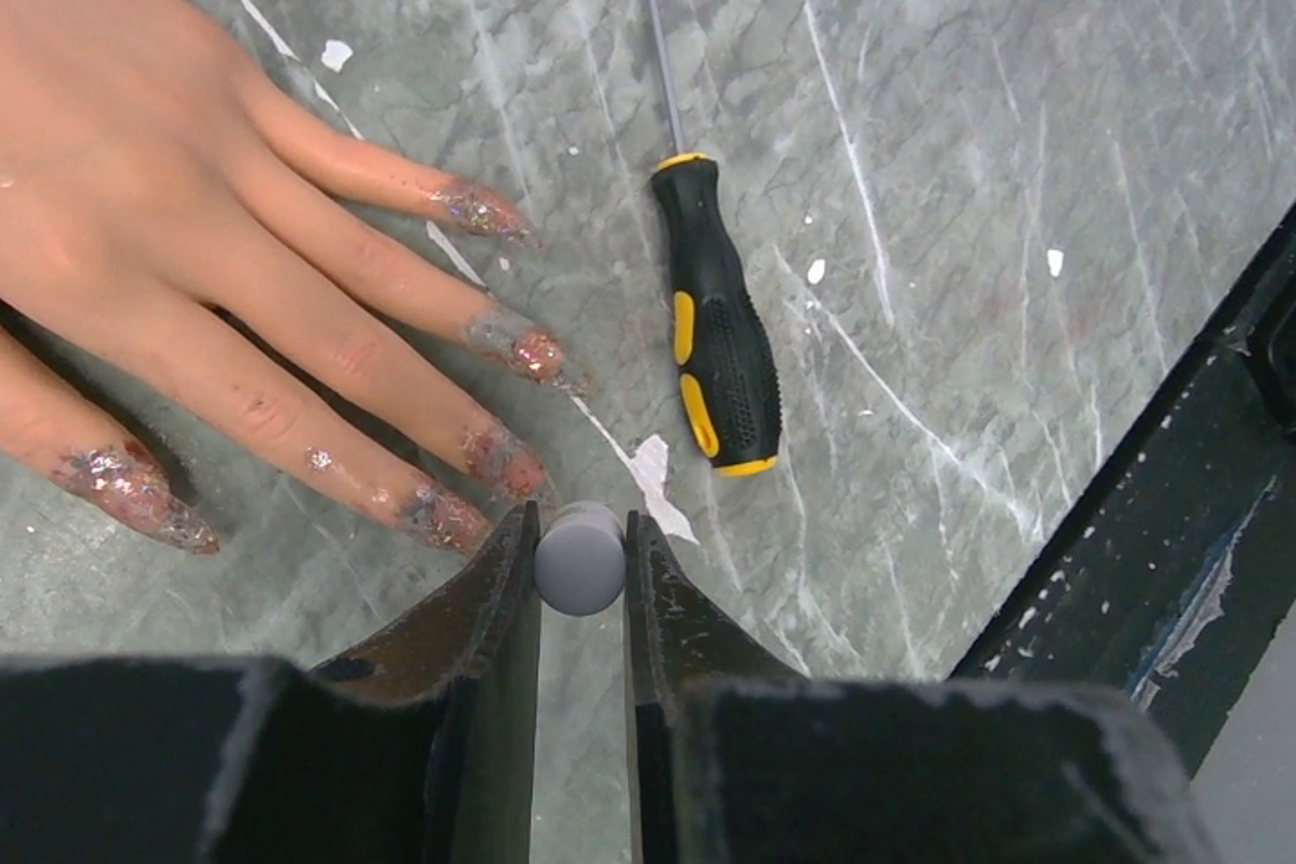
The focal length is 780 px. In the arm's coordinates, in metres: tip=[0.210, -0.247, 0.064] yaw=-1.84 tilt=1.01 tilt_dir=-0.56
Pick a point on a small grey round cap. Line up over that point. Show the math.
Small grey round cap: at (578, 557)
Where the gripper would land: (513, 515)
Error right in the picture ≈ -0.012 m (as if seen from straight overhead; perspective puts the point's pixel right of the landing spot)
Error up in the picture ≈ -0.003 m
Picture right, in the arm's axes = (cos(yaw), sin(yaw)) = (cos(-1.84), sin(-1.84)) = (-0.266, -0.964)
Picture up, in the arm's axes = (-sin(yaw), cos(yaw)) = (0.964, -0.266)
Move = error right · picture right + error up · picture up = -0.012 · (-0.266, -0.964) + (-0.003) · (0.964, -0.266) = (0.000, 0.012) m
New position = tip + move = (0.210, -0.247) + (0.000, 0.012) = (0.210, -0.235) m
Length of the move = √(0.000² + 0.012²) = 0.012 m
Lined up before moving (within 0.02 m)? 0.012 < 0.02, so yes
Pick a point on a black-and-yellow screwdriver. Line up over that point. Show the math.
Black-and-yellow screwdriver: at (728, 377)
Where the gripper would land: (513, 515)
Error right in the picture ≈ 0.048 m
Error up in the picture ≈ 0.035 m
Picture right, in the arm's axes = (cos(yaw), sin(yaw)) = (cos(-1.84), sin(-1.84)) = (-0.266, -0.964)
Picture up, in the arm's axes = (-sin(yaw), cos(yaw)) = (0.964, -0.266)
Move = error right · picture right + error up · picture up = 0.048 · (-0.266, -0.964) + 0.035 · (0.964, -0.266) = (0.021, -0.056) m
New position = tip + move = (0.210, -0.247) + (0.021, -0.056) = (0.231, -0.303) m
Length of the move = √(0.021² + (-0.056)²) = 0.060 m
Lined up before moving (within 0.02 m)? 0.060 ≥ 0.02, so no
